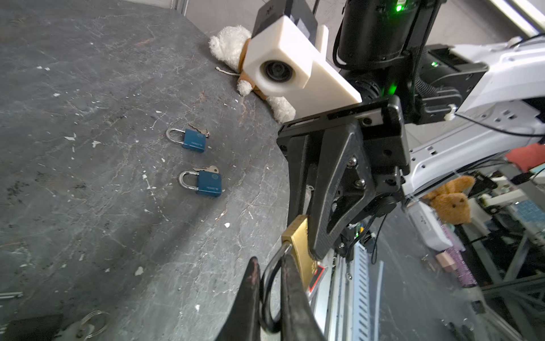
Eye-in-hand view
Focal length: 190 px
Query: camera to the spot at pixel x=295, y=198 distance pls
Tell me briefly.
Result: In this image, the depth of the spot at pixel x=295, y=198 is roughly 135 mm.
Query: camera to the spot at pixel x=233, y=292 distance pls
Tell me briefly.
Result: In this image, the depth of the spot at pixel x=233, y=292 is roughly 236 mm.
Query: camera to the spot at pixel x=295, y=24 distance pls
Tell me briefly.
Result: In this image, the depth of the spot at pixel x=295, y=24 is roughly 102 mm.
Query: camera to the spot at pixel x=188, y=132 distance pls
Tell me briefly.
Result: In this image, the depth of the spot at pixel x=188, y=132 is roughly 331 mm.
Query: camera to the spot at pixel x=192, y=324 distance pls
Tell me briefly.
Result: In this image, the depth of the spot at pixel x=192, y=324 is roughly 198 mm.
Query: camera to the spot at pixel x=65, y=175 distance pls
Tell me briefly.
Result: In this image, the depth of the spot at pixel x=65, y=175 is roughly 215 mm.
